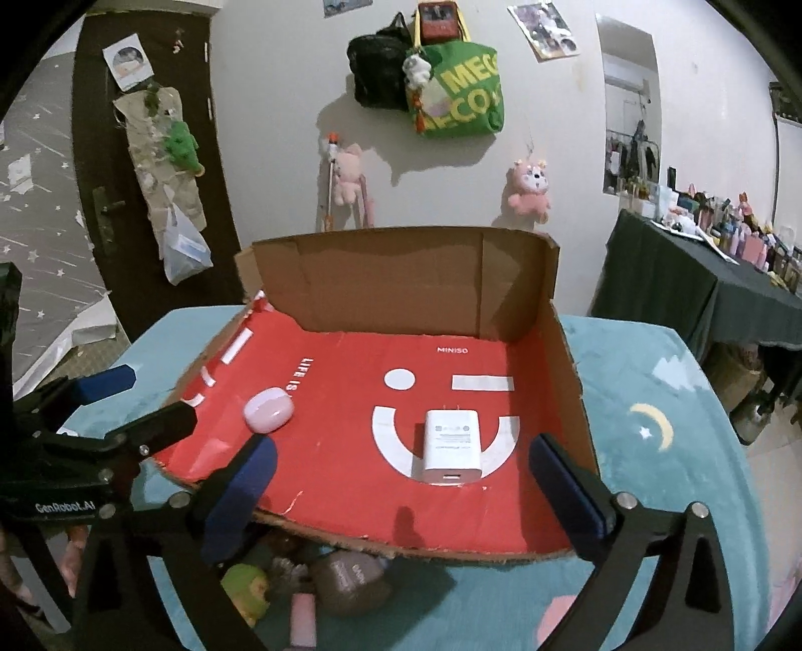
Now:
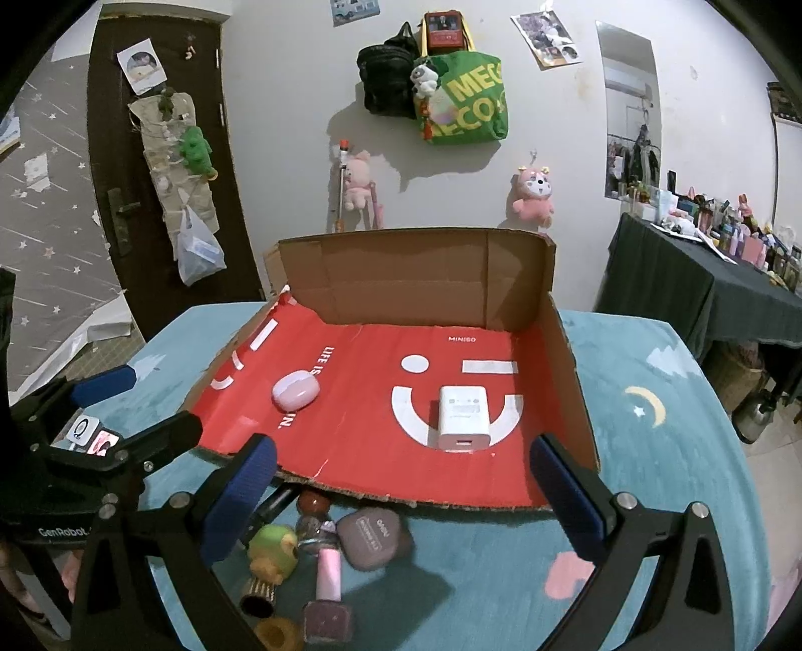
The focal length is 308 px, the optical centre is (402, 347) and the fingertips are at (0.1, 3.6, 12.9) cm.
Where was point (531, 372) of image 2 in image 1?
[529, 386]
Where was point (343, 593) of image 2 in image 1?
[319, 640]
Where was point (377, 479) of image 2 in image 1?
[354, 518]
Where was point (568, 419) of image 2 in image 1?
[568, 434]
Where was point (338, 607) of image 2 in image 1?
out of view
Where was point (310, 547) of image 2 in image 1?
[283, 590]
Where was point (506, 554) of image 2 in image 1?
[496, 600]
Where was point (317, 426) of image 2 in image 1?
[290, 453]
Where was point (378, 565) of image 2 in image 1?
[354, 613]
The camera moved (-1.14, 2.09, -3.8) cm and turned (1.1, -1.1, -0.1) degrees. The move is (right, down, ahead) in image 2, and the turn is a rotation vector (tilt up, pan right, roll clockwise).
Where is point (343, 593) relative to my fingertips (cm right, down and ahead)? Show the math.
In image 1: (319, 640)
Lens distortion: too large to triangulate
Depth by eye ≈ 16.7 cm
Right of the camera ≈ -4.2 cm
Down from the camera ≈ 17.9 cm
From the fingertips = (right, down, depth) - fingertips = (-4.2, 17.9, 16.7) - (0.1, 3.6, 12.9) = (-4.3, 14.3, 3.8) cm
Between the fingers? no
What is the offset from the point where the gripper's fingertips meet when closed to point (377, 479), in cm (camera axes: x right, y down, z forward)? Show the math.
In image 1: (354, 518)
Lens distortion: too large to triangulate
Depth by eye ≈ 24.6 cm
Right of the camera ≈ -2.1 cm
Down from the camera ≈ 11.4 cm
From the fingertips = (right, down, depth) - fingertips = (-2.1, 11.4, 24.6) - (0.1, 3.6, 12.9) = (-2.2, 7.8, 11.7) cm
Between the fingers? no
